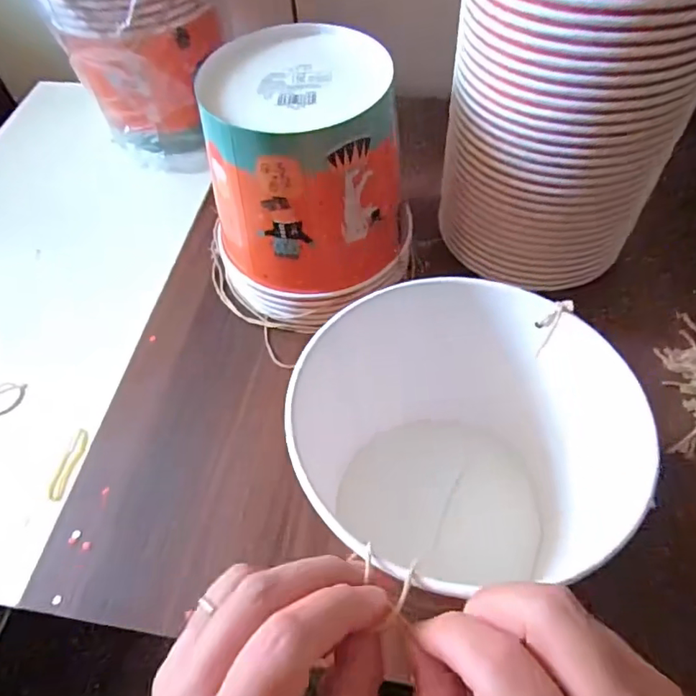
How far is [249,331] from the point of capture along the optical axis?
448 millimetres

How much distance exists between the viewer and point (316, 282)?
1.331ft

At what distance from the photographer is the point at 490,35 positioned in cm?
36.4

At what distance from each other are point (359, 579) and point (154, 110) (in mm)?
507

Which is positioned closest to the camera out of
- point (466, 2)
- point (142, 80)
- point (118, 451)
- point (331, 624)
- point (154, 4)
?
point (331, 624)

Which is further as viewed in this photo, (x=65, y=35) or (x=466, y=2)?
(x=65, y=35)

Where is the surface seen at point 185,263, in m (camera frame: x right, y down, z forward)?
(-0.151, -0.078, 0.497)

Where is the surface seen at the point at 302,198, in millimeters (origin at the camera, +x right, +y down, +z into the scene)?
(-30, -99, 354)

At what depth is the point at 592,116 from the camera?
1.177 ft

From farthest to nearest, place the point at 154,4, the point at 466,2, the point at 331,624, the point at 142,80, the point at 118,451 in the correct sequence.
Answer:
the point at 142,80 → the point at 154,4 → the point at 118,451 → the point at 466,2 → the point at 331,624

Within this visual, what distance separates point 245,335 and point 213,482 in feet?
0.403

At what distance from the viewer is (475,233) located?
46.1 centimetres

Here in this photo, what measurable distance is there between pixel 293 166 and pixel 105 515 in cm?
27.0

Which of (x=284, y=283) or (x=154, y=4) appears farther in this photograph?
(x=154, y=4)

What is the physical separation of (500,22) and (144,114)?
1.168ft

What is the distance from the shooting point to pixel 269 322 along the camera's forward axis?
45.3 centimetres

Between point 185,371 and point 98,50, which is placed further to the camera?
point 98,50

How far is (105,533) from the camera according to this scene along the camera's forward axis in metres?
0.366

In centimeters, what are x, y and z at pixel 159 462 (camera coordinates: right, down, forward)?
(-13.9, 8.5, 39.6)

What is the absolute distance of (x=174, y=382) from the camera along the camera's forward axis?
432 mm

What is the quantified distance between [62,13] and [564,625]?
1.858 feet

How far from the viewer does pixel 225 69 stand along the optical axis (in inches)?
14.89

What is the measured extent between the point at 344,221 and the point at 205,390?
174 millimetres
